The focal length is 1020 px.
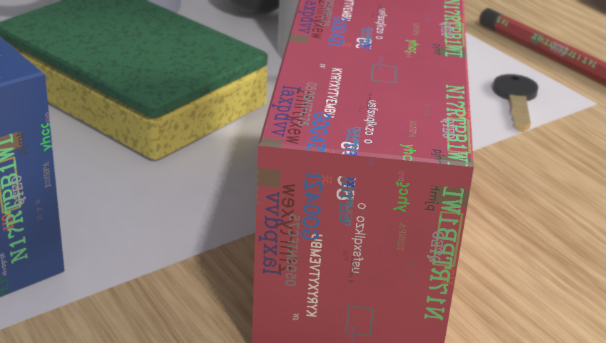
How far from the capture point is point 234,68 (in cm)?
42.0

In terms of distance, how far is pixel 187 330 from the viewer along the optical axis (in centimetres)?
32.4

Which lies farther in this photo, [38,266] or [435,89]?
[38,266]

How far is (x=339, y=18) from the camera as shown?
1.140 feet

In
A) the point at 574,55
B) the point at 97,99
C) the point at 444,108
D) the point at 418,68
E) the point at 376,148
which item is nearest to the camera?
the point at 376,148

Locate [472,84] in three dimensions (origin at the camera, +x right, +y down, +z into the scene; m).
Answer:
(0.079, -0.041, 0.475)

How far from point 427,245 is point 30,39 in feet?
0.734

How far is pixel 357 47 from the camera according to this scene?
329mm

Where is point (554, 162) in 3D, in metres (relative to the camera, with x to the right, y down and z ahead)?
(0.104, -0.004, 0.421)

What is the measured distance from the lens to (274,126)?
0.284m

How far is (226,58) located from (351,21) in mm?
96

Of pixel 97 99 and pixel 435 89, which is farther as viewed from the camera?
pixel 97 99

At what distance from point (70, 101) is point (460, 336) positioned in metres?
0.196

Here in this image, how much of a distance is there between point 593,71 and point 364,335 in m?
0.232

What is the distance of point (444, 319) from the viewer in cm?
30.2

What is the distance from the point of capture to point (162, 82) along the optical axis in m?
0.407

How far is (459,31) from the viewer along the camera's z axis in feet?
1.125
